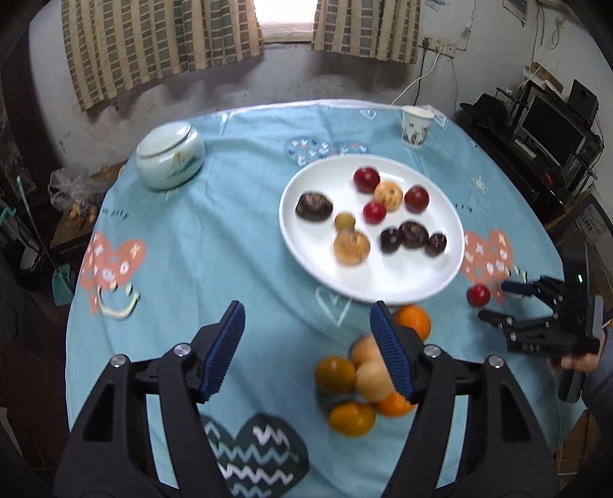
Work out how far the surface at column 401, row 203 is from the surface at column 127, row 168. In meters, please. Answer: 0.557 meters
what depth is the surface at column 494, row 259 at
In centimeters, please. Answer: 28.7 centimeters
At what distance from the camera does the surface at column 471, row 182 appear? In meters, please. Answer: 0.383 meters
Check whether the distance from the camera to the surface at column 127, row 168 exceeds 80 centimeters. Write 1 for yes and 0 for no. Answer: 0
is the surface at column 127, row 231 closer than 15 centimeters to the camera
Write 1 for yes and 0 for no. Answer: 0
